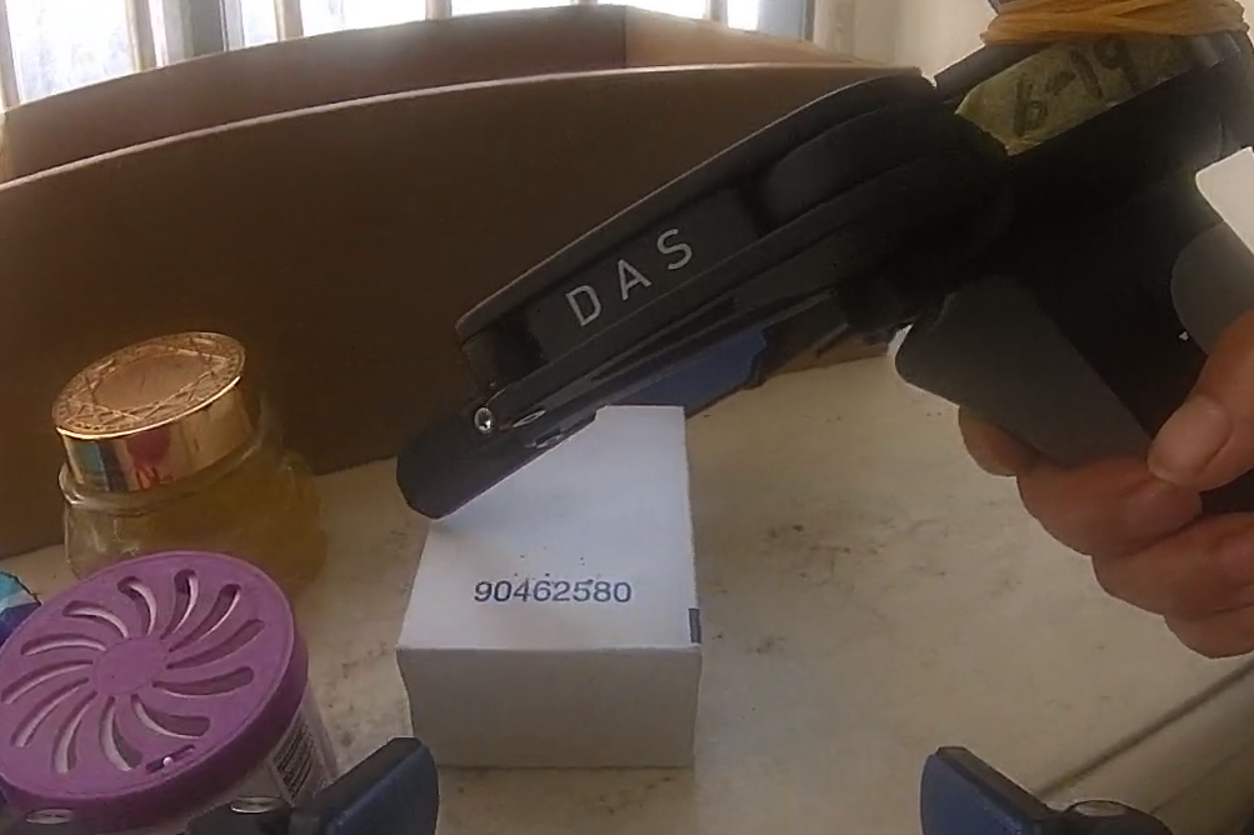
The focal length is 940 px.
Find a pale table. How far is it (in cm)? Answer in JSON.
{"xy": [878, 566], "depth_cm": 25.9}
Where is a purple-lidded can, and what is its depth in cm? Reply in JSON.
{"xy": [146, 691], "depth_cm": 14.4}
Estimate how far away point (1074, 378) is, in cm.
16.5
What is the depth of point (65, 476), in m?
0.20
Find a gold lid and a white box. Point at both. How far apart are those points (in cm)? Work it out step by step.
Gold lid: pixel (184, 466), depth: about 19.8 cm
White box: pixel (559, 591), depth: about 18.8 cm
Offset across the image: about 9.6 cm
Depth offset = 19.8 - 18.8 = 1.0 cm
Distance = sqrt(offset across the image^2 + depth offset^2) = sqrt(9.6^2 + 1.0^2) = 9.7 cm
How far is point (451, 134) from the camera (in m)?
0.25
